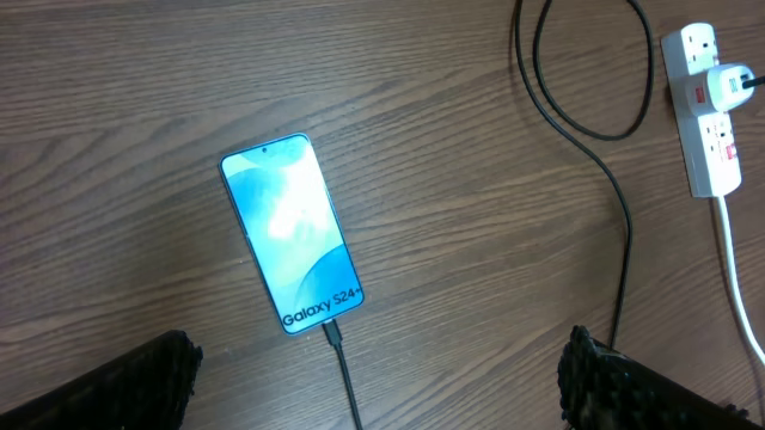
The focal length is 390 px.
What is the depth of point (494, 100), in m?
0.394
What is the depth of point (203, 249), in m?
0.309
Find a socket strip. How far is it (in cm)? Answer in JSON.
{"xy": [689, 45], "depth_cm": 44.4}
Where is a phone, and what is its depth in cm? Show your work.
Pixel: (271, 172)
Endpoints: (261, 145), (327, 320)
Size in pixels = sqrt((327 - 261)^2 + (320 - 145)^2) = 187 px
Real size: about 15.7 cm
Distance = focal length * real size / size in pixels = 390 * 15.7 / 187 = 32.7 cm
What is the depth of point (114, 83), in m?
0.289
